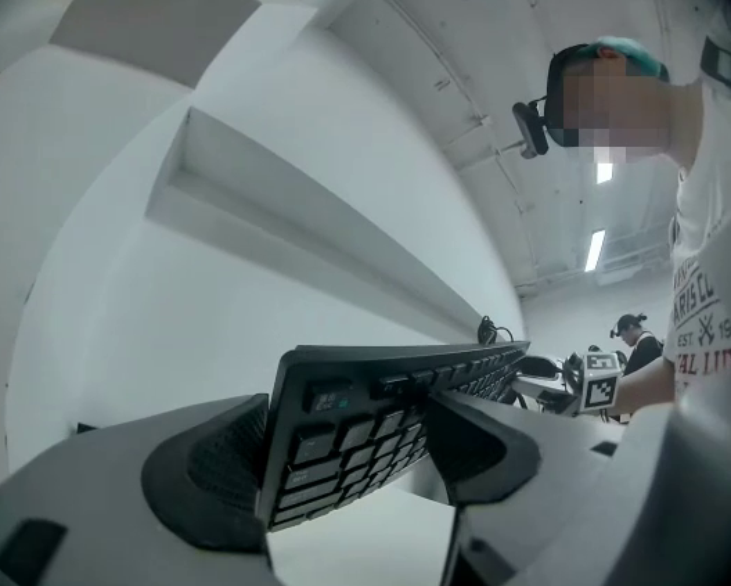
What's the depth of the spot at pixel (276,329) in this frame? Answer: 444 mm
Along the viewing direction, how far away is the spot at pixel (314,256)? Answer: 572 mm
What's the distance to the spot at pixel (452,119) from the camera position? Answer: 1223 mm
